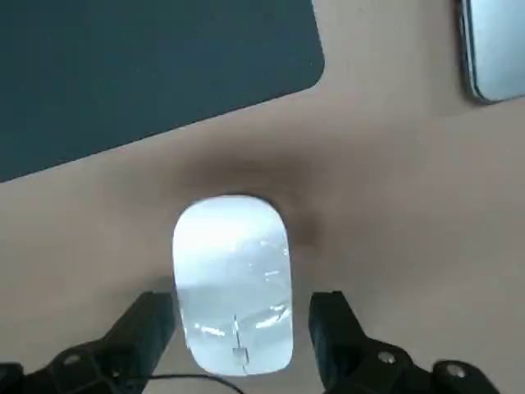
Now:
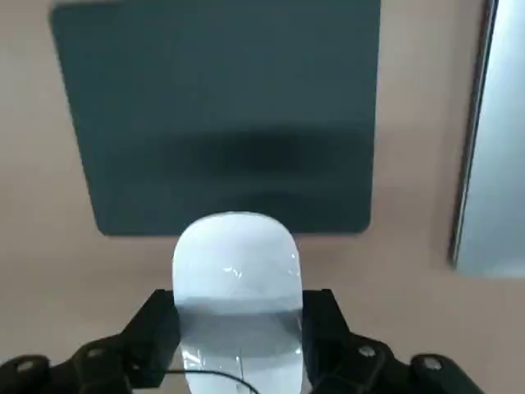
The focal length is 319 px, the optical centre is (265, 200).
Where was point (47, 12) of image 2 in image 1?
out of view
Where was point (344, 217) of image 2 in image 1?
[284, 56]
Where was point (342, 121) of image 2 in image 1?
out of view
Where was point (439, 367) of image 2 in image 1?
on the gripper
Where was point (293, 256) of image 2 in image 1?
moved
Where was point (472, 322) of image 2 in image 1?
out of view
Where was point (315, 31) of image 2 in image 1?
out of view
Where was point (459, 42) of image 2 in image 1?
out of view
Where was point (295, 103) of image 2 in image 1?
out of view
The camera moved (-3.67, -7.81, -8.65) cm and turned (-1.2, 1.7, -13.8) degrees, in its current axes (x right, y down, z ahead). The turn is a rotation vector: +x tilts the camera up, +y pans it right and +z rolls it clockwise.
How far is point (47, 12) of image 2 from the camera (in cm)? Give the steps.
Same point in image 1: out of view, so can't triangulate
Depth by eye ~ 20.4 cm
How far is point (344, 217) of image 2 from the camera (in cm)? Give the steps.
Same point in image 1: (284, 56)
Lens distortion: small
Without the rotation = (284, 56) rotated by (1.2, -1.7, 13.8) degrees = (310, 56)
Parallax in y = 56 - 217 = -161 px
Pixels from centre = 56 - 200 = -144 px
Depth = (focal length * move down - pixels from centre * move ahead) / parallax = (319 * (-7.81) - (-144) * (-8.65)) / (-161) = (-2491.39 - 1245.6) / (-161) = -3736.99 / (-161) = 23.2 cm
